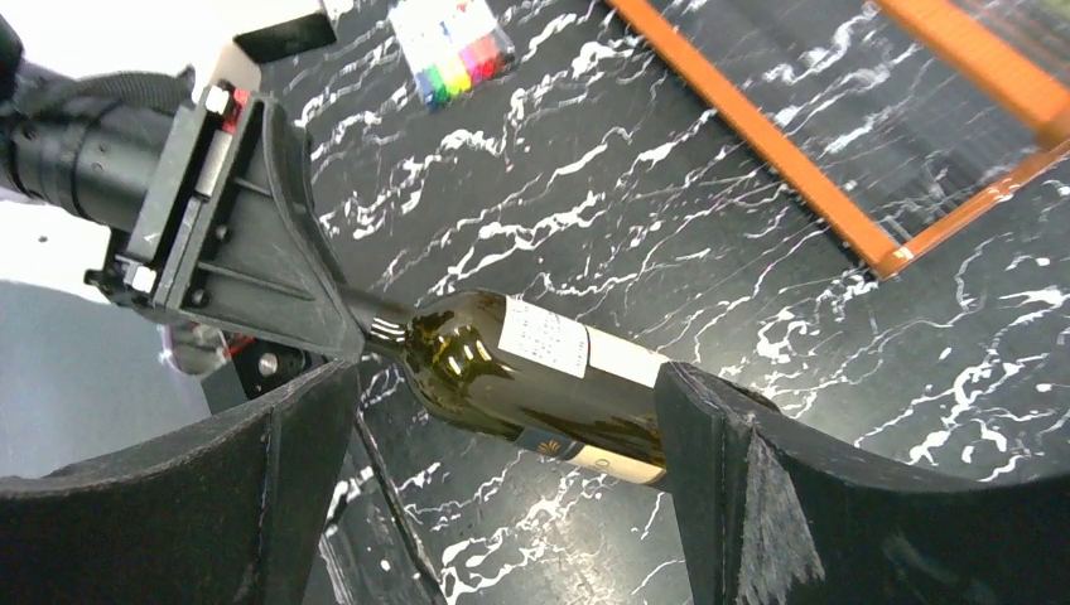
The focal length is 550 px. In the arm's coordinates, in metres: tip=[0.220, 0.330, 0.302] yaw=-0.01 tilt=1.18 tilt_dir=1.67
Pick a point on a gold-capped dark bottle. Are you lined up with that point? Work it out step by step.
Gold-capped dark bottle: at (525, 377)
Where the gripper would land, going straight down: (583, 415)
Gap right in the image ~ -0.024 m
Gap up in the image ~ 0.017 m
Image right, in the arm's axes = (cos(yaw), sin(yaw)) = (cos(-0.01), sin(-0.01)) = (1.000, -0.010)
Image up, in the arm's axes = (-sin(yaw), cos(yaw)) = (0.010, 1.000)
Move = gap right * image right + gap up * image up = -0.024 * (1.000, -0.010) + 0.017 * (0.010, 1.000) = (-0.024, 0.017) m
Target = tip + move = (0.220, 0.330) + (-0.024, 0.017) = (0.196, 0.347) m
Length of the move = sqrt((-0.024)**2 + 0.017**2) = 0.029 m
Lined up (within 0.02 m)? 0.029 >= 0.02, so no
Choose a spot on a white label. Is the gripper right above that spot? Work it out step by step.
White label: at (544, 337)
Where the gripper would land, going straight down: (583, 415)
Gap right in the image ~ -0.015 m
Gap up in the image ~ 0.037 m
Image right, in the arm's axes = (cos(yaw), sin(yaw)) = (cos(-0.01), sin(-0.01)) = (1.000, -0.010)
Image up, in the arm's axes = (-sin(yaw), cos(yaw)) = (0.010, 1.000)
Move = gap right * image right + gap up * image up = -0.015 * (1.000, -0.010) + 0.037 * (0.010, 1.000) = (-0.015, 0.037) m
Target = tip + move = (0.220, 0.330) + (-0.015, 0.037) = (0.205, 0.367) m
Length of the move = sqrt((-0.015)**2 + 0.037**2) = 0.040 m
Lined up (within 0.02 m)? 0.040 >= 0.02, so no
